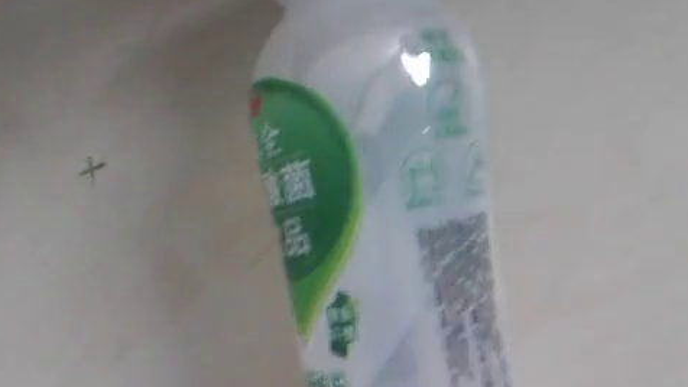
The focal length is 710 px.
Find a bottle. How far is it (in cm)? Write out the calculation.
Location: (369, 127)
Edges: (287, 270), (490, 242)
Span in the image = √((490 − 287)² + (270 − 242)²) = 205 px
True span ≈ 5.2 cm
Distance from the camera = focal length × true span / span in the image = 710 × 5.2 / 205 = 18.0 cm
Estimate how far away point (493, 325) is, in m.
0.178
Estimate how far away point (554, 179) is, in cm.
22.1
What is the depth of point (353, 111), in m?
0.166
